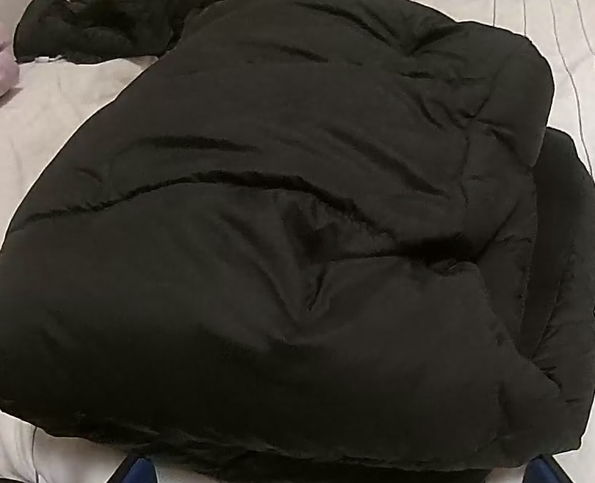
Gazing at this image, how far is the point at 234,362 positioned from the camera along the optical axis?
0.404ft

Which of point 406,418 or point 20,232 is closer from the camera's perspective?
point 406,418

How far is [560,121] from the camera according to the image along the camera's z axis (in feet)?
1.289

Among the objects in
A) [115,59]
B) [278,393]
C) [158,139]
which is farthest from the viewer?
[115,59]

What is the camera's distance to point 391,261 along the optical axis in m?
0.144

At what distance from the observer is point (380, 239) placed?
0.484 feet

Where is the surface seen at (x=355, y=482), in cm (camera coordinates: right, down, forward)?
(2.3, 10.1, 17.1)

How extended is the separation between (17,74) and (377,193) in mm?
626

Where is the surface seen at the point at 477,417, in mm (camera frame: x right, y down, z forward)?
(57, 54, 126)

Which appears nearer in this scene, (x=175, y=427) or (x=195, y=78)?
(x=175, y=427)

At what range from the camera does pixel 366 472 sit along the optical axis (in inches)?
6.73

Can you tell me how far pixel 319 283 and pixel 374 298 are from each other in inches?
0.66

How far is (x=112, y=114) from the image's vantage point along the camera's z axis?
0.667 feet

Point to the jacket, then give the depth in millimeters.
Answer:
[280,235], 138 millimeters

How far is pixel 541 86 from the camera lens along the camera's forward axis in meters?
0.209

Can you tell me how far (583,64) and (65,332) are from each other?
0.663m

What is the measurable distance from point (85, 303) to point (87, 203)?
0.047 meters

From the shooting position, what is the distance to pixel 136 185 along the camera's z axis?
0.161 m
